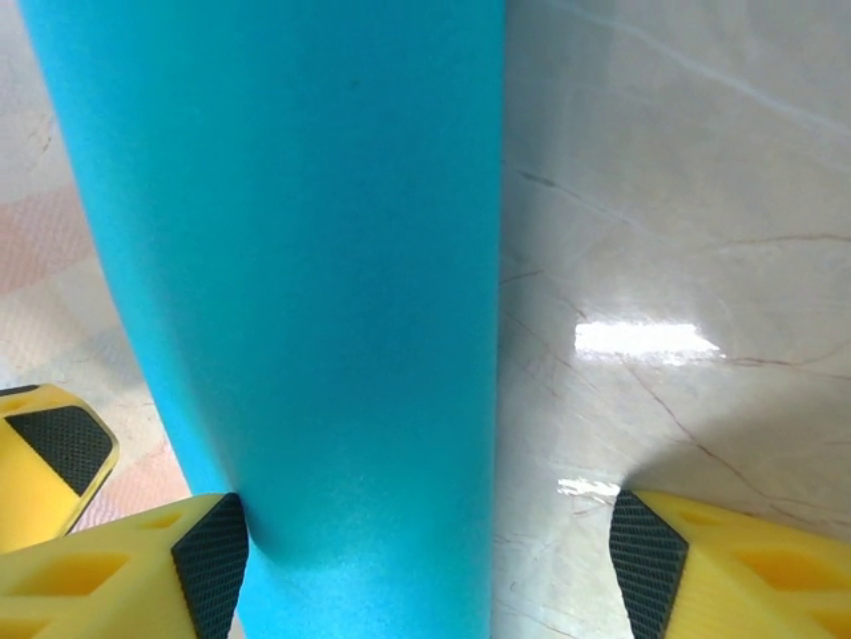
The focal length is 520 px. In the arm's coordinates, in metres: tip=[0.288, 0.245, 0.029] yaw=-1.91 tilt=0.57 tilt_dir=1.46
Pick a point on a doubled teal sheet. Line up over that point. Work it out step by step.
Doubled teal sheet: at (285, 163)
Spot straight below the gripper: (427, 518)
Gap right in the picture: about -0.017 m
Gap up in the picture: about 0.062 m
Picture right, in the arm's axes = (cos(yaw), sin(yaw)) = (cos(-1.91), sin(-1.91)) = (-0.333, -0.943)
Picture up, in the arm's axes = (-sin(yaw), cos(yaw)) = (0.943, -0.333)
Move = gap right * picture right + gap up * picture up = -0.017 * (-0.333, -0.943) + 0.062 * (0.943, -0.333) = (0.064, -0.005) m
Target = tip + move = (0.288, 0.245) + (0.064, -0.005) = (0.352, 0.240) m
Distance to move = sqrt(0.064^2 + (-0.005)^2) = 0.064 m
Lined up to begin with (within 0.02 m)? 0.064 >= 0.02, so no
